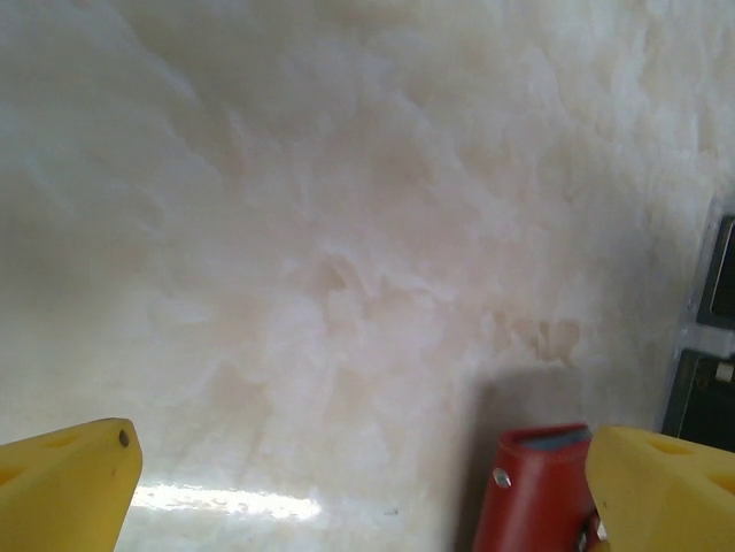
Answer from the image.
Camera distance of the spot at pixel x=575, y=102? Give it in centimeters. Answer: 23.3
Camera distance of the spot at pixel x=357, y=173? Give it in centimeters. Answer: 17.0
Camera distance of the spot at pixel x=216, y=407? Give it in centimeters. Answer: 15.2
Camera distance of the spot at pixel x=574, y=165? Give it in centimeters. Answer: 23.8
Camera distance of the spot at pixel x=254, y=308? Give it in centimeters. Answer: 15.5
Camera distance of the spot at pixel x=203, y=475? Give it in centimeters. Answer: 15.2
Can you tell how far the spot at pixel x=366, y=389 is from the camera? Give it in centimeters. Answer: 18.4
